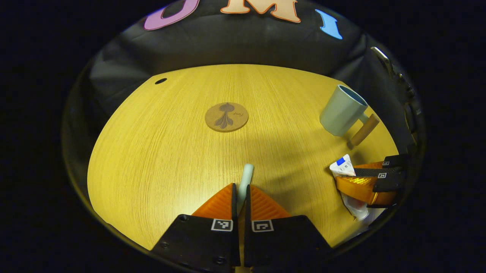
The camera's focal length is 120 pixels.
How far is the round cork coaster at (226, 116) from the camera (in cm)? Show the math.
Real span ~ 7.9 cm
Edge pixels: (205, 117), (248, 117)
Span in pixels = 248 - 205 = 43 px
Depth = focal length * real span / span in pixels = 120 * 7.9 / 43 = 22.0 cm
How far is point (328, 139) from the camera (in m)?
0.203
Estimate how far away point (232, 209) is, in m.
0.089
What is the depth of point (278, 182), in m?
0.149
